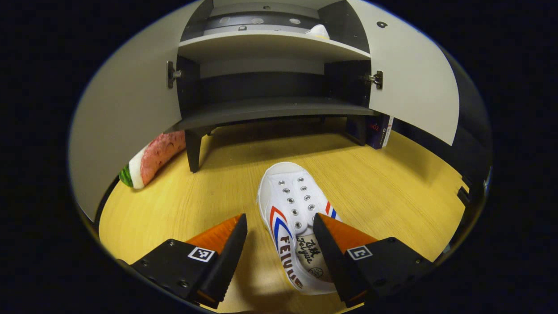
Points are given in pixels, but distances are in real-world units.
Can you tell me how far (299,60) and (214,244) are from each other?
58.1cm

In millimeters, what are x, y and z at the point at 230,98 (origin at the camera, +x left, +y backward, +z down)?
(166, -434, -231)

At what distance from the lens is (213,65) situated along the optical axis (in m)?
0.339

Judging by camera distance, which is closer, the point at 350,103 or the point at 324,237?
the point at 324,237

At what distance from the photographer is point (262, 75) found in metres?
0.412

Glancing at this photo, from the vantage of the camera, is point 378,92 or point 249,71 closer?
point 378,92

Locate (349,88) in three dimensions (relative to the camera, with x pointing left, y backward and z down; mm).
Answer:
(-223, -366, -247)

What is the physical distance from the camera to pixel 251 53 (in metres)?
0.297

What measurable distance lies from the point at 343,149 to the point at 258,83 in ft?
1.213

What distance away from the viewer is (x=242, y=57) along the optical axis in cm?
33.6

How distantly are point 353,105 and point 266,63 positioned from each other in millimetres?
322

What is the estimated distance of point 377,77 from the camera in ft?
0.796

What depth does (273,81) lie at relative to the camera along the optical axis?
43.3 centimetres

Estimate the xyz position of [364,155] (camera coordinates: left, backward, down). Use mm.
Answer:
(-252, -370, -7)

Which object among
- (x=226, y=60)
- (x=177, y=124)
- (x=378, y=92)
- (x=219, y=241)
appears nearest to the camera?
(x=219, y=241)

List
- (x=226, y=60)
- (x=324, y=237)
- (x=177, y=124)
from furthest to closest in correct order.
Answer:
1. (x=226, y=60)
2. (x=177, y=124)
3. (x=324, y=237)

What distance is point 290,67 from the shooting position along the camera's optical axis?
411mm

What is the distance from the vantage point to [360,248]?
6.7 cm

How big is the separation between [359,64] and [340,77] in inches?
4.25

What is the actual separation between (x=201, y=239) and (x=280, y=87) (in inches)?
20.29

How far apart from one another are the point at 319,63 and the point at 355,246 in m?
0.597

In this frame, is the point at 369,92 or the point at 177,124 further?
the point at 369,92

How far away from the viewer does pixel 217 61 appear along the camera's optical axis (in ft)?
1.081
